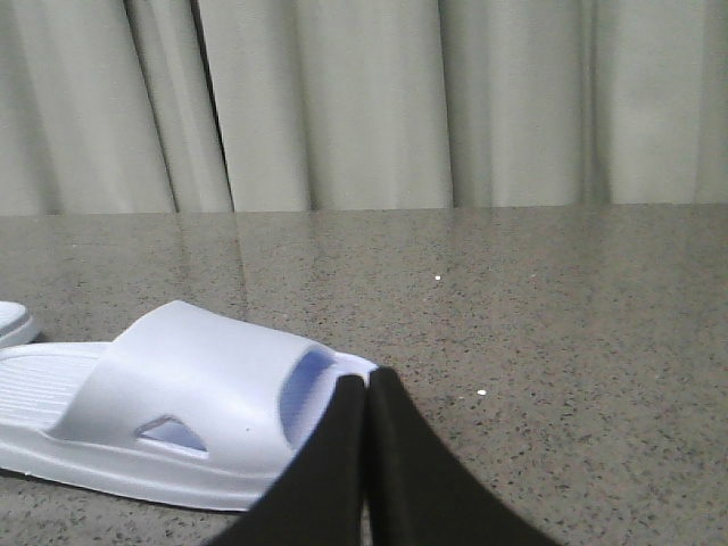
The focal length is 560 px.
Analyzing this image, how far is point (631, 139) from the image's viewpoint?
1.931 feet

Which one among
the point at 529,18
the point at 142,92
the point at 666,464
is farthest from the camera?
the point at 142,92

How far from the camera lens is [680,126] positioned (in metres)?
0.574

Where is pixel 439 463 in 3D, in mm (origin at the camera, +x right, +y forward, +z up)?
(10, 78, -28)

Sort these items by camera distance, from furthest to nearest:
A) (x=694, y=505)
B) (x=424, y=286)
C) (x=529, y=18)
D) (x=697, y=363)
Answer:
(x=529, y=18)
(x=424, y=286)
(x=697, y=363)
(x=694, y=505)

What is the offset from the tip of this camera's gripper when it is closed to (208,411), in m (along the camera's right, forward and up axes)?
(-0.066, 0.110, -0.029)

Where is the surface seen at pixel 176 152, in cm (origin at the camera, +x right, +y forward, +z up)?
(-23.2, 67.7, 13.1)

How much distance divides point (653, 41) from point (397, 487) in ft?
1.992

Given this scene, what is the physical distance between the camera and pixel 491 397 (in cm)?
29.0

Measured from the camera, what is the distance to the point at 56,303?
450 mm

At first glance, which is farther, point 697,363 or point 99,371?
point 697,363

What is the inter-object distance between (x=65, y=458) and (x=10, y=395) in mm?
58

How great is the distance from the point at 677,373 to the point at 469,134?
0.381 meters

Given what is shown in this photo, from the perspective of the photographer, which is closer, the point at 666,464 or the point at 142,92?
the point at 666,464

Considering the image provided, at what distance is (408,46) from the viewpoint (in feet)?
1.912

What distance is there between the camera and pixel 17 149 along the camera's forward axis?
2.302 ft

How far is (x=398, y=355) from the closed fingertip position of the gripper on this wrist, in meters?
0.221

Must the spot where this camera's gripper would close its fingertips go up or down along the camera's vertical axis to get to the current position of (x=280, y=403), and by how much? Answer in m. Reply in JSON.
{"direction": "down", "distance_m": 0.028}

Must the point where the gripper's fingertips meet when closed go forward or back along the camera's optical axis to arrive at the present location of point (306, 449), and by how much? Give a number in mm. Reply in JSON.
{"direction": "back", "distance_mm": 34}

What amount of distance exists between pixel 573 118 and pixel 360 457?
58.4 cm

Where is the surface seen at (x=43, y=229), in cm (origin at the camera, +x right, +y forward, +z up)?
(-38.3, 66.2, 3.8)

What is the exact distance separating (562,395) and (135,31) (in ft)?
1.985

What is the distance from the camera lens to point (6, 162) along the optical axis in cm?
70.8

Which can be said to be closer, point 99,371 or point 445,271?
point 99,371

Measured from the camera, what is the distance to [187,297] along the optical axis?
1.456ft

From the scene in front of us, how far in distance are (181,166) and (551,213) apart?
0.436 metres

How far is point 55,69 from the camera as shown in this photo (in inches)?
26.66
